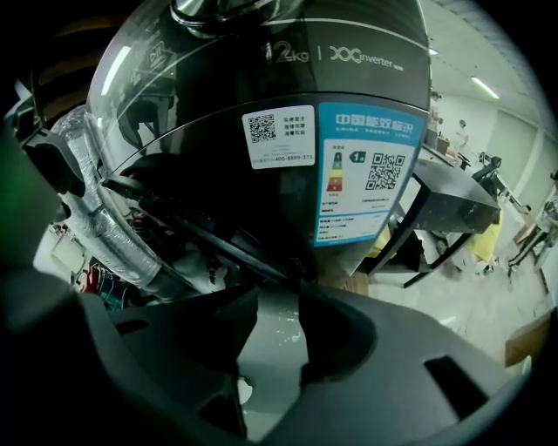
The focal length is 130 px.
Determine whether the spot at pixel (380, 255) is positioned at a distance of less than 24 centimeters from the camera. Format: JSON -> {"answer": false}
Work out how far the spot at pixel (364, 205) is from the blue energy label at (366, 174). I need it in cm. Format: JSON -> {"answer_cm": 2.5}
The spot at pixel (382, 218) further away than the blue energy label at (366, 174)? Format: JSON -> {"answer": true}
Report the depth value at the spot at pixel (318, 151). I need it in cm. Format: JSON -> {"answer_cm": 6.7}
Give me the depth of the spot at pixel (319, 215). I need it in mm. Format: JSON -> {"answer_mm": 98}
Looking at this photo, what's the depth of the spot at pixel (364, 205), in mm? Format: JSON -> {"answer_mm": 86}
